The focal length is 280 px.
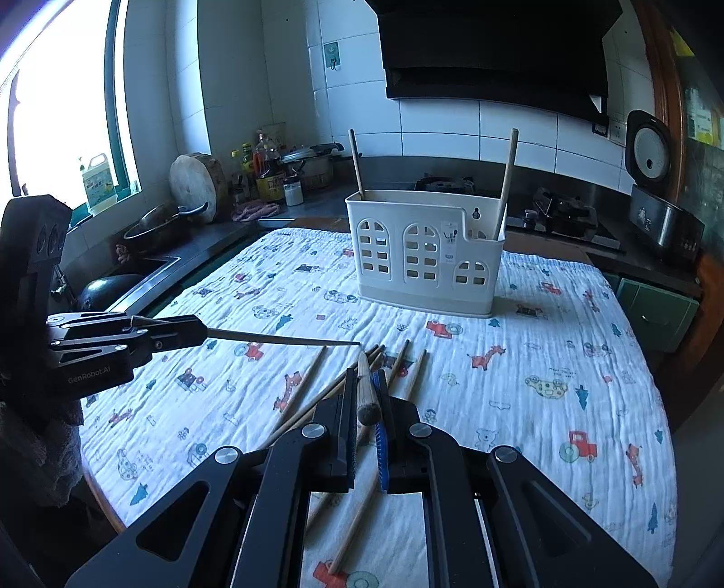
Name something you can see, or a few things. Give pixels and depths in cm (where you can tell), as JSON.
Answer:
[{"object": "white slotted utensil holder", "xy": [426, 258], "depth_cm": 32.1}, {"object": "sink", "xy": [150, 267]}, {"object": "round wooden board", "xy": [197, 186], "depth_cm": 81.2}]

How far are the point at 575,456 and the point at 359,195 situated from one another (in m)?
0.393

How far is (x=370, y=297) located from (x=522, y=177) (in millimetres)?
940

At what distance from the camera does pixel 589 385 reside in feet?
0.728

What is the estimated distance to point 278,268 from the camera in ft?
1.671

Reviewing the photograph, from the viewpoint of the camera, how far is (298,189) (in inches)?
36.43

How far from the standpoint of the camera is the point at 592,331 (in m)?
0.288

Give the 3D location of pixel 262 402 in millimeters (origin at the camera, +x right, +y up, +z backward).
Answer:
(-101, -97, -263)

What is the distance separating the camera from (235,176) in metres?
0.921

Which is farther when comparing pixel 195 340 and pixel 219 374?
pixel 219 374

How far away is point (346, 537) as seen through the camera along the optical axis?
15.1 cm

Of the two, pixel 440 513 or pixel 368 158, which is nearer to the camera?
pixel 440 513

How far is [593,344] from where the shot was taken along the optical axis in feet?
0.880

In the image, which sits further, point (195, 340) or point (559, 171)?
point (559, 171)

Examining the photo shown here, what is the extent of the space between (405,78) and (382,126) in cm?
25.2

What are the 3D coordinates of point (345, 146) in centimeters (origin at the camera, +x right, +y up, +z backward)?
(-7.0, 73.6, -111.7)

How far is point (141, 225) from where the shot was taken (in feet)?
2.452

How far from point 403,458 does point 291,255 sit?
0.527 m
